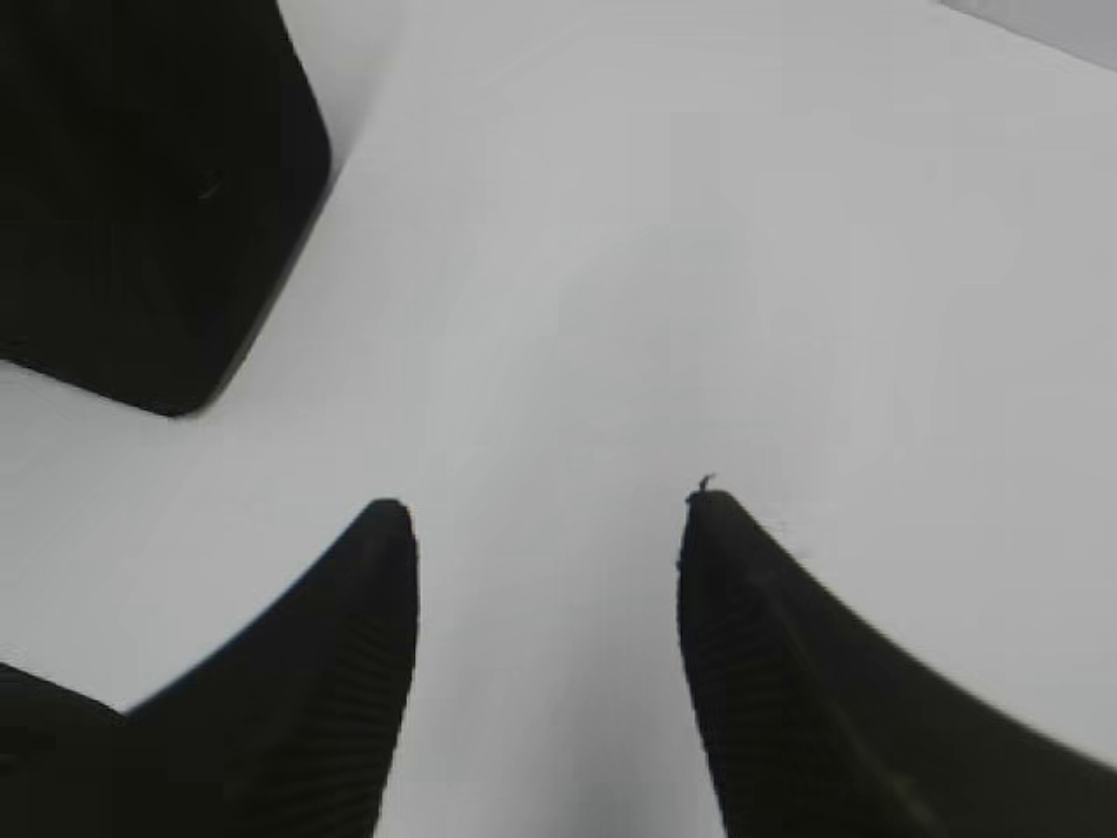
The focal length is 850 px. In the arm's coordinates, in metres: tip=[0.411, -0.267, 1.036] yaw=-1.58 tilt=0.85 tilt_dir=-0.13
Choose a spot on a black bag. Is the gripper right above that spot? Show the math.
Black bag: pixel (149, 192)
Spot straight below the gripper: (461, 699)
Offset right in the picture ≈ -0.115 m
Offset up in the picture ≈ 0.155 m
Picture right, in the arm's axes = (cos(yaw), sin(yaw)) = (cos(-1.58), sin(-1.58)) = (-0.009, -1.000)
Picture up, in the arm's axes = (-sin(yaw), cos(yaw)) = (1.000, -0.009)
Move = offset right * picture right + offset up * picture up = -0.115 * (-0.009, -1.000) + 0.155 * (1.000, -0.009) = (0.156, 0.114) m
Goal = tip + move = (0.411, -0.267) + (0.156, 0.114) = (0.567, -0.153) m
Distance to move = sqrt(0.156^2 + 0.114^2) = 0.193 m
Lined up (within 0.02 m)? 0.193 >= 0.02, so no
